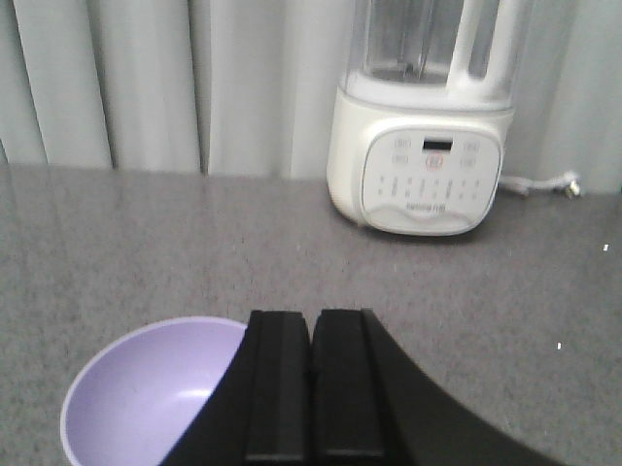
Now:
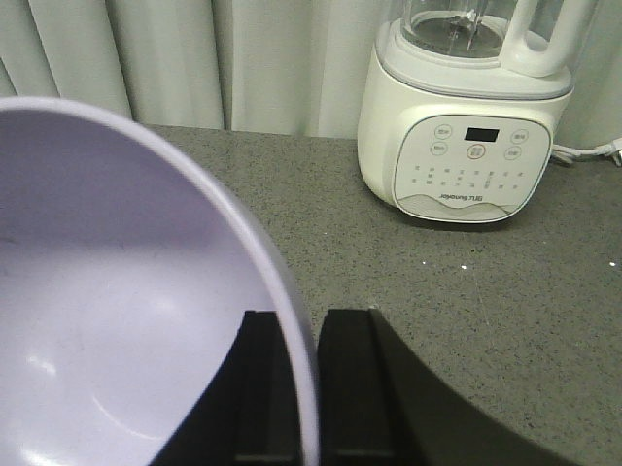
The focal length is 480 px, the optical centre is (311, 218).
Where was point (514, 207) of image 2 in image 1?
[476, 217]
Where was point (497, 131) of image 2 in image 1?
[451, 141]
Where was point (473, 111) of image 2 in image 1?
[428, 123]
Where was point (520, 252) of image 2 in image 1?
[486, 261]
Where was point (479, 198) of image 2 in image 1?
[442, 208]
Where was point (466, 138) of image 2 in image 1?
[423, 148]
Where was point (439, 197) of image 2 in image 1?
[405, 207]
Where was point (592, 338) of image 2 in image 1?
[562, 325]
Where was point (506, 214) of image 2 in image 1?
[469, 224]
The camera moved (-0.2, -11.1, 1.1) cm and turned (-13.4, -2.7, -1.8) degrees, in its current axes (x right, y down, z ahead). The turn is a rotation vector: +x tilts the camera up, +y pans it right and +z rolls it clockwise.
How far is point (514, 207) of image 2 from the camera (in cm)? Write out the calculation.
Match in image 1: (476, 217)
Lens distortion: small
Without the rotation = (476, 217) rotated by (13.4, 2.7, 1.8) degrees = (509, 107)
Disparity in y = 107 - 207 = -100 px
Pixels from centre = 107 - 218 = -111 px
Depth = (focal length * move down - pixels from centre * move ahead) / disparity = (480 * (-11.1) - (-111) * 1.1) / (-100) = (-5328 - (-122.1)) / (-100) = -5205.9 / (-100) = 52.1 cm
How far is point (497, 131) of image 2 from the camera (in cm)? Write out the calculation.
Match in image 1: (451, 141)
Lens distortion: small
Without the rotation = (451, 141) rotated by (13.4, 2.7, 1.8) degrees = (491, 22)
Disparity in y = 22 - 131 = -109 px
Pixels from centre = 22 - 218 = -196 px
Depth = (focal length * move down - pixels from centre * move ahead) / disparity = (480 * (-11.1) - (-196) * 1.1) / (-109) = (-5328 - (-215.6)) / (-109) = -5112.4 / (-109) = 46.9 cm
